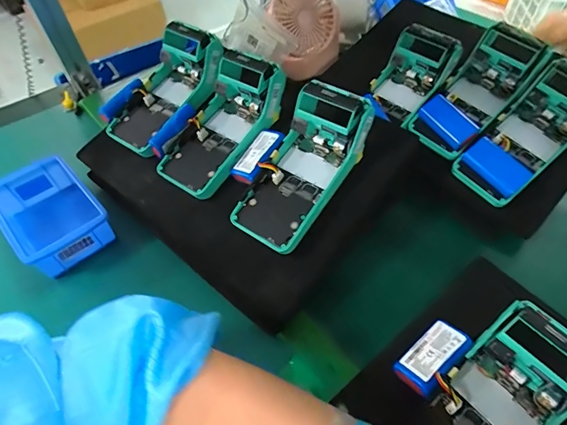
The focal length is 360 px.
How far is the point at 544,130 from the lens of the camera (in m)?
0.432

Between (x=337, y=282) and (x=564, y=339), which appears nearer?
(x=564, y=339)

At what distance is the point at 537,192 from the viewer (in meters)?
0.428

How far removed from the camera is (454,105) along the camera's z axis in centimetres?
45.2

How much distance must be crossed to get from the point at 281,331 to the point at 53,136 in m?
0.490

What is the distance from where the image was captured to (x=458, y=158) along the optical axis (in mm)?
424

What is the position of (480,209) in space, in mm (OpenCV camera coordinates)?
(242, -3, 445)

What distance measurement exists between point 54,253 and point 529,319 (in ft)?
1.485

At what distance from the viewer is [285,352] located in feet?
1.179

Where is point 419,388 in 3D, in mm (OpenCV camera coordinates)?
(113, 146, 300)

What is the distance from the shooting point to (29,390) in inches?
7.20

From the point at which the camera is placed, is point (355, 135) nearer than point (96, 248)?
Yes

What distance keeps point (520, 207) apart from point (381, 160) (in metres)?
0.196

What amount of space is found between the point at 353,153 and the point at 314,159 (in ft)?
0.149

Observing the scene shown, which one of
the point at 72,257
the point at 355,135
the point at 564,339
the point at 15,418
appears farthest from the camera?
the point at 72,257

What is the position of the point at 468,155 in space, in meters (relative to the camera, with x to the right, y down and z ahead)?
(0.213, -0.066, 0.414)

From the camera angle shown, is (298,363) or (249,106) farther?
(249,106)

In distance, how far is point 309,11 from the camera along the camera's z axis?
22.69 inches

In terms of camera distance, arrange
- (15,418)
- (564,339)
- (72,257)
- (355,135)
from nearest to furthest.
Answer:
(15,418)
(564,339)
(355,135)
(72,257)

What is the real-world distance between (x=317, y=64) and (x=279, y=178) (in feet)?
1.109

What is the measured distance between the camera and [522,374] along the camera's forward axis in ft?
0.969

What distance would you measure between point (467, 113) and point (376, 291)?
24.9 centimetres

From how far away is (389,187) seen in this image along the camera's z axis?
41.9 centimetres
